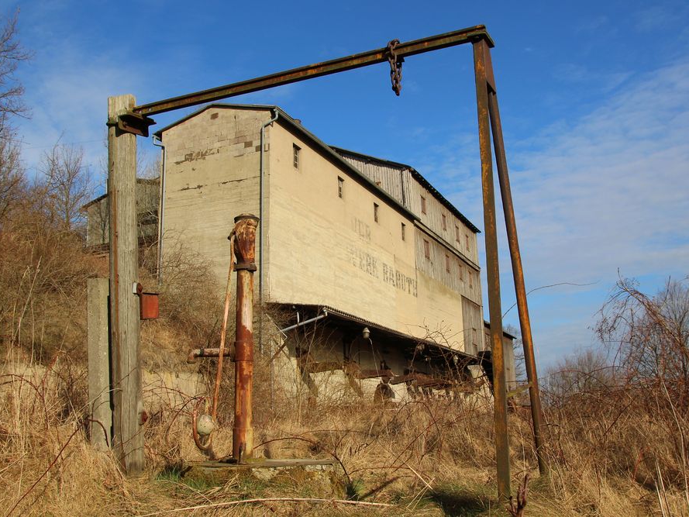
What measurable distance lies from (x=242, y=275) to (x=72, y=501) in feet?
7.84

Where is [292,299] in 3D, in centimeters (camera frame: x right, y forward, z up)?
(-148, 1777, -117)

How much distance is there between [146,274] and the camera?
16897mm

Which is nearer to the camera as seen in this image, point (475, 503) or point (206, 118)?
point (475, 503)

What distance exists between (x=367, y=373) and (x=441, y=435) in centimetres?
1057

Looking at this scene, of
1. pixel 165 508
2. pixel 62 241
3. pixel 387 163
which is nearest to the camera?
pixel 165 508

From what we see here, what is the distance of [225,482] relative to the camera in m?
5.17

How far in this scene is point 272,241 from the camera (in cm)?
1722

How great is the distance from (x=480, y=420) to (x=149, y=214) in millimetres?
15386

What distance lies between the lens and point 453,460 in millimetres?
7268

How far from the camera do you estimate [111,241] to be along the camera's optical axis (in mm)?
6515

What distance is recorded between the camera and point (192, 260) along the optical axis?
1768 cm

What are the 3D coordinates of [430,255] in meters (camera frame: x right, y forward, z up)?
(4.11, 29.74, 0.15)

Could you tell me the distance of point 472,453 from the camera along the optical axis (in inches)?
291

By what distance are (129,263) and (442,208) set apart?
89.2 feet

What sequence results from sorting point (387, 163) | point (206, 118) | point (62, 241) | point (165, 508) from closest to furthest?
point (165, 508), point (62, 241), point (206, 118), point (387, 163)

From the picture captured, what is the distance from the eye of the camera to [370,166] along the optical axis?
28452 mm

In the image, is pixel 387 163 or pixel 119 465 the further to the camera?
pixel 387 163

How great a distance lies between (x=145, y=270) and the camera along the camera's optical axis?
1719 centimetres

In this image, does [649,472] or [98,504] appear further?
[649,472]

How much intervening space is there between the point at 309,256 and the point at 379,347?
402cm

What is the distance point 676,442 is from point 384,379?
486 inches

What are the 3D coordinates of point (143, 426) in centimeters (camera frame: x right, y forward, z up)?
(-199, 617, -167)
